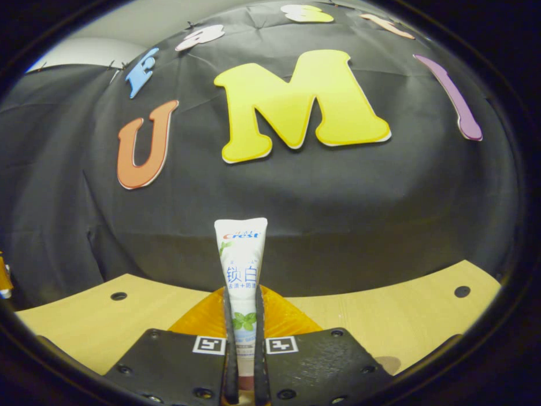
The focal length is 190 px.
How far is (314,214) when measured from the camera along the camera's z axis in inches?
16.52

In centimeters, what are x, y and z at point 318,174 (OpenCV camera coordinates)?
(11.2, -7.4, 41.3)

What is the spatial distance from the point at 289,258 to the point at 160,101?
0.624 m

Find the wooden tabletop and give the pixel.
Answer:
(395, 306)

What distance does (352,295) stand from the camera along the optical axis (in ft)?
1.095

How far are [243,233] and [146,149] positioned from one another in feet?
1.486

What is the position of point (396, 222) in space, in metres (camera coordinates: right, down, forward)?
(0.308, 0.051, 0.371)

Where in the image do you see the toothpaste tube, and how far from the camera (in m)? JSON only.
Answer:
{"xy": [242, 265], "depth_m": 0.139}

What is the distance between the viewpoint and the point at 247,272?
13.5 cm

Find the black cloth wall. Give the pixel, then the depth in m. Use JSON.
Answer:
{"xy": [367, 213], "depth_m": 0.390}

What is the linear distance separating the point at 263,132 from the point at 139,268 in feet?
1.910

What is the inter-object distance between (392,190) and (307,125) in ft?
0.866

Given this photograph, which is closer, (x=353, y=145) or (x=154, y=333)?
(x=154, y=333)

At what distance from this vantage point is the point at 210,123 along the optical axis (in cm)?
41.6

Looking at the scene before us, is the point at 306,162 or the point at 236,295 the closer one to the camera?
the point at 236,295

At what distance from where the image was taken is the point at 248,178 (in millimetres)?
447

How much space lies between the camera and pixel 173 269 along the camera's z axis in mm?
436

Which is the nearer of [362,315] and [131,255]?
[362,315]

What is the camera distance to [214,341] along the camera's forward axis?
5.9 cm

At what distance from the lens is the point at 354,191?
39.4 cm
